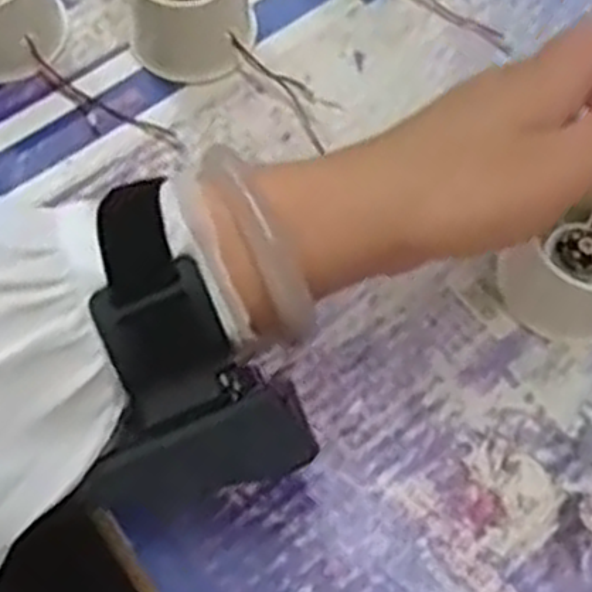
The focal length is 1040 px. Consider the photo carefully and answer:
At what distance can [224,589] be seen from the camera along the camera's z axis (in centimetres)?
37.4

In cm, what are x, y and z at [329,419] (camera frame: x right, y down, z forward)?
(1.2, 4.6, 39.9)

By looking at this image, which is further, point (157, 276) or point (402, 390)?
point (402, 390)

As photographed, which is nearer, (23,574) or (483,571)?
(483,571)

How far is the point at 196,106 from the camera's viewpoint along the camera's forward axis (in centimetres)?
44.8

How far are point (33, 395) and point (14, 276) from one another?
1.41 inches

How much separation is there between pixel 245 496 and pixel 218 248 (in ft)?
0.367

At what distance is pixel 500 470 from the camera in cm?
39.2

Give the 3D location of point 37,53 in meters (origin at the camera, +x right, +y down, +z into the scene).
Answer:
(-0.115, -0.108, 0.449)

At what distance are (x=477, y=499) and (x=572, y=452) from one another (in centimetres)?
4.1

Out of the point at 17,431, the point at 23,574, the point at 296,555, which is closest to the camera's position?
the point at 17,431

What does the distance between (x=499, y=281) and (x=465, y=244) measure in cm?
10.9

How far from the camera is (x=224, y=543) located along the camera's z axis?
379 millimetres

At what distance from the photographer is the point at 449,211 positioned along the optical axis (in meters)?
0.310

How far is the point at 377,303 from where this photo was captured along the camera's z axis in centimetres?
41.7

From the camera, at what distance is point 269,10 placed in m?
0.469

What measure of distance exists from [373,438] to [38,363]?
142 mm

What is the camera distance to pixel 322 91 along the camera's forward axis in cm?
45.0

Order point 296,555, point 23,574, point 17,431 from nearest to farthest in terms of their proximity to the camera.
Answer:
point 17,431 < point 296,555 < point 23,574

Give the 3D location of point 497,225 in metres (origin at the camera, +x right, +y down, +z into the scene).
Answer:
(0.061, -0.021, 0.315)

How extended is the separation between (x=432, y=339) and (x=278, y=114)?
0.119 meters

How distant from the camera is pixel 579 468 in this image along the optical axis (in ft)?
1.295

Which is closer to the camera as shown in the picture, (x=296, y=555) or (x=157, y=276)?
(x=157, y=276)
